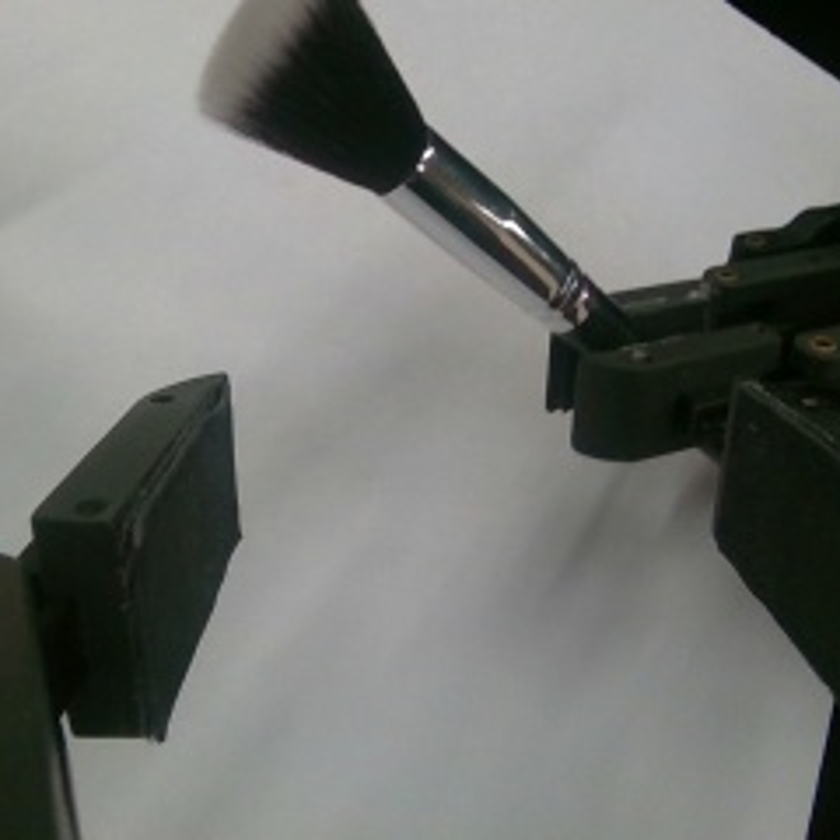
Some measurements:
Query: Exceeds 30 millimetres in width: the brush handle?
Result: no
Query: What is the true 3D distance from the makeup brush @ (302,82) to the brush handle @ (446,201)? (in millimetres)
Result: approximately 29 millimetres
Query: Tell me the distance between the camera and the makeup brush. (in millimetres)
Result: approximately 101 millimetres
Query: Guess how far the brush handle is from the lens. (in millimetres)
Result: approximately 120 millimetres
